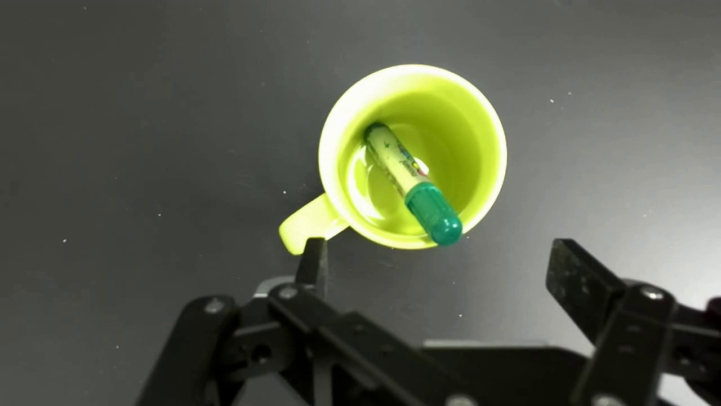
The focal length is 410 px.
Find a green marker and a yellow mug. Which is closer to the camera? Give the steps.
Green marker: pixel (426, 203), depth ≈ 18.5 cm
Yellow mug: pixel (417, 97), depth ≈ 21.7 cm
Comparison: 18.5 < 21.7
Closer: green marker
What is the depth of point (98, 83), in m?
0.296
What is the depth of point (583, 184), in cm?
28.1
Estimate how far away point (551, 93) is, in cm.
28.5
